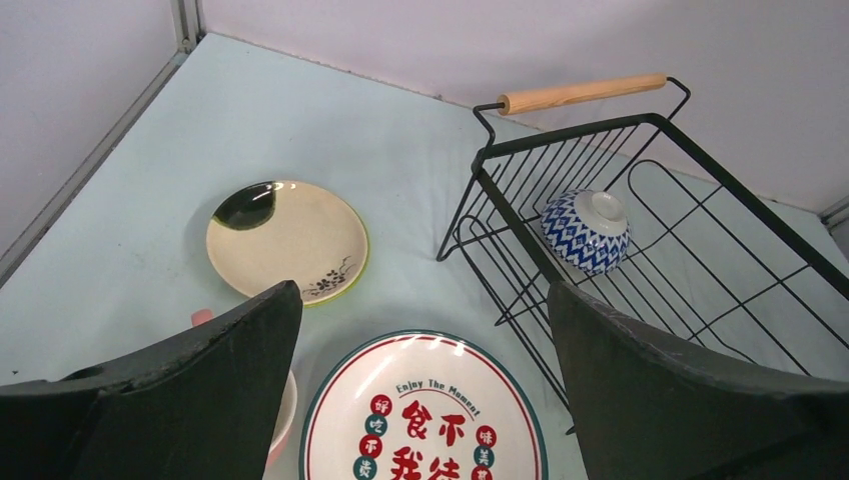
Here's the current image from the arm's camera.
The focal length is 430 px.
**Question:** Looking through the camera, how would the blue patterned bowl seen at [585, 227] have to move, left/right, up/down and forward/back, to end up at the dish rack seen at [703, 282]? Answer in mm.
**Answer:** right: 200 millimeters, down: 73 millimeters and forward: 97 millimeters

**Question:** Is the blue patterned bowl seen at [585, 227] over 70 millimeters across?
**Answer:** yep

